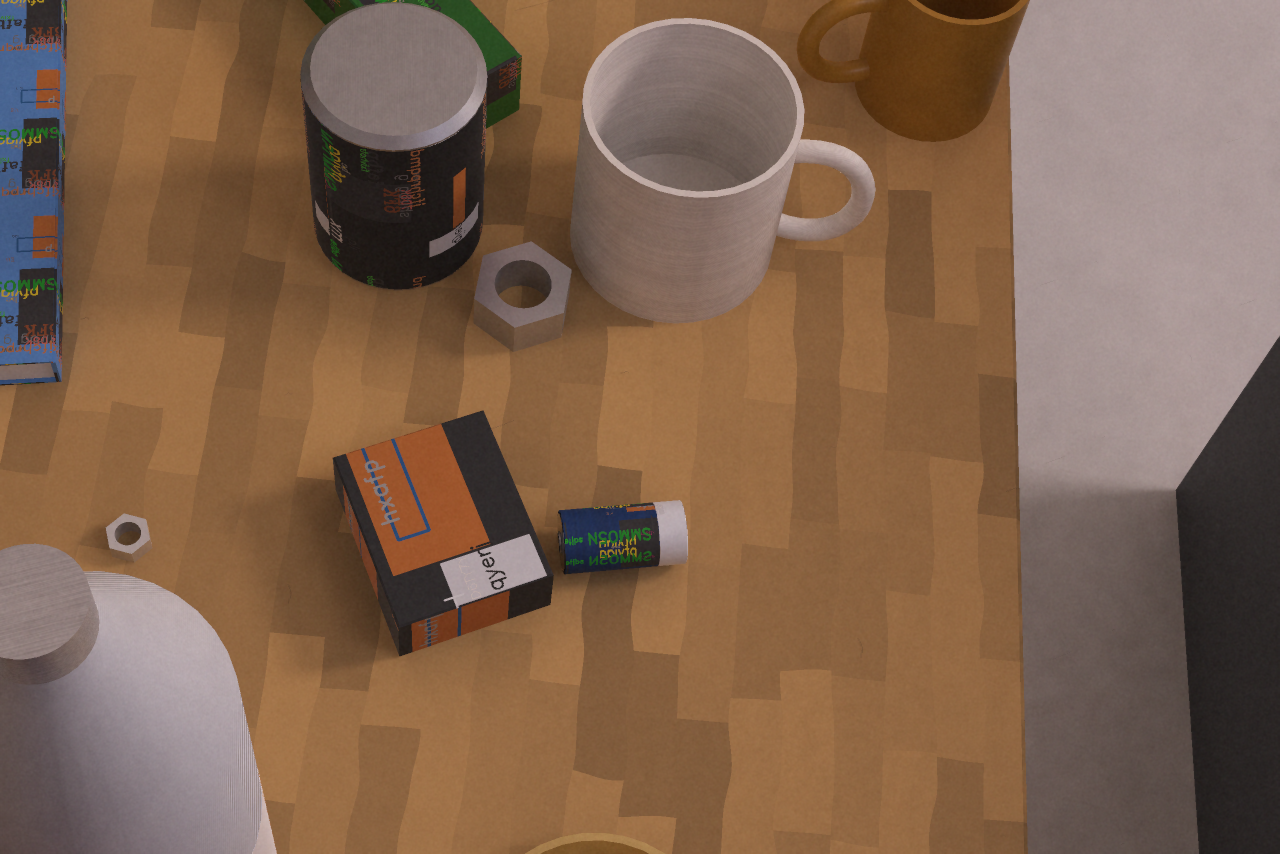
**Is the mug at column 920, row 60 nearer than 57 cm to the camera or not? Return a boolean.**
False

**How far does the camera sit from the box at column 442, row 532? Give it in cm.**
82.7 cm.

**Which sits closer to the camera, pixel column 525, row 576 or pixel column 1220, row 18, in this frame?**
Pixel column 525, row 576.

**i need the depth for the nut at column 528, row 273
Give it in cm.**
91.1 cm.

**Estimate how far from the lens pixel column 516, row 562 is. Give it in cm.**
82.3 cm.

